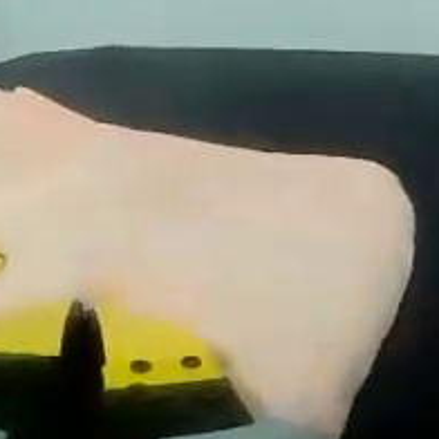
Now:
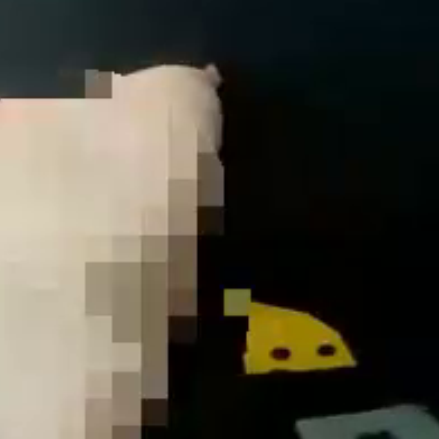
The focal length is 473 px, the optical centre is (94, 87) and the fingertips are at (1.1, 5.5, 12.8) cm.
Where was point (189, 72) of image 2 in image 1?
[382, 172]
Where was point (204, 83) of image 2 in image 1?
[398, 190]
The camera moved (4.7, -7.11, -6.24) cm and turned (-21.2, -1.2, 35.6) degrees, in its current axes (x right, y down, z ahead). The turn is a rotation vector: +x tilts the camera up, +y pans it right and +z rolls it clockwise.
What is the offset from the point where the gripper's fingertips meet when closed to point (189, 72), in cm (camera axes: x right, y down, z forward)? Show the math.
Same point in image 1: (382, 172)
Lens distortion: significant, but it mostly cancels in the depth
With the camera's turn undone = (382, 172) rotated by (21.2, 1.2, -35.6) degrees = (357, -199)
Parallax in y = -199 - 72 = -271 px
Pixels from centre = -199 - 87 = -286 px
Depth = (focal length * move down - pixels from centre * move ahead) / parallax = (473 * (-7.11) - (-286) * (-6.24)) / (-271) = (-3363.03 - 1784.64) / (-271) = -5147.67 / (-271) = 19.0 cm
Right of the camera = (x - centre x) * depth / focal length = (189 - 94) * 19.0 / 473 = 3.8 cm
Down from the camera = (y - centre y) * depth / focal length = (72 - 87) * 19.0 / 473 = -0.6 cm
Offset = (right, down, depth) - fingertips = (3.8, -0.6, 19.0) - (1.1, 5.5, 12.8) = (2.7, -6.1, 6.2) cm
Between the fingers? no
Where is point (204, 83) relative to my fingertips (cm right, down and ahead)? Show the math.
Same point in image 1: (398, 190)
Lens distortion: significant, but it mostly cancels in the depth
With the camera's turn undone = (398, 190) rotated by (21.2, 1.2, -35.6) degrees = (380, -192)
Parallax in y = -192 - 83 = -275 px
Pixels from centre = -192 - 87 = -279 px
Depth = (focal length * move down - pixels from centre * move ahead) / parallax = (473 * (-7.11) - (-279) * (-6.24)) / (-275) = (-3363.03 - 1740.96) / (-275) = -5103.99 / (-275) = 18.6 cm
Right of the camera = (x - centre x) * depth / focal length = (204 - 94) * 18.6 / 473 = 4.3 cm
Down from the camera = (y - centre y) * depth / focal length = (83 - 87) * 18.6 / 473 = -0.2 cm
Offset = (right, down, depth) - fingertips = (4.3, -0.2, 18.6) - (1.1, 5.5, 12.8) = (3.2, -5.7, 5.8) cm
Between the fingers? no
